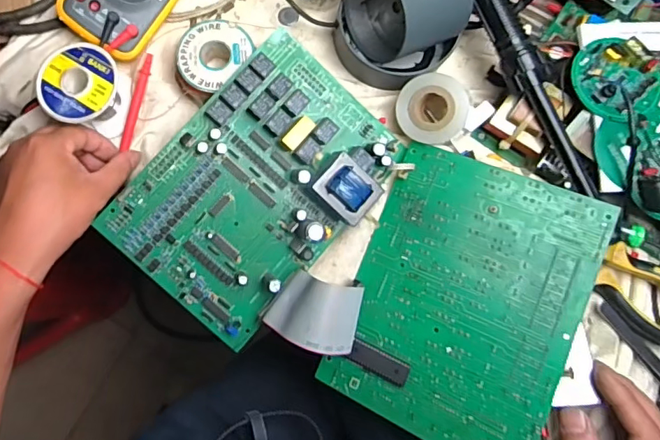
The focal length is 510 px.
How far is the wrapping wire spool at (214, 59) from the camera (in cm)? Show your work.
Edge pixels: (242, 28), (183, 89)
Real size ≈ 7.6 cm
Size in the image = sqrt((242 - 183)^2 + (89 - 28)^2) = 85 px
Distance = focal length * real size / size in the image = 510 * 7.6 / 85 = 45.6 cm
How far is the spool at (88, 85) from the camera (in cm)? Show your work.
Edge pixels: (37, 72), (130, 104)
Real size ≈ 8.3 cm
Size in the image = sqrt((130 - 37)^2 + (104 - 72)^2) = 98 px
Distance = focal length * real size / size in the image = 510 * 8.3 / 98 = 43.2 cm
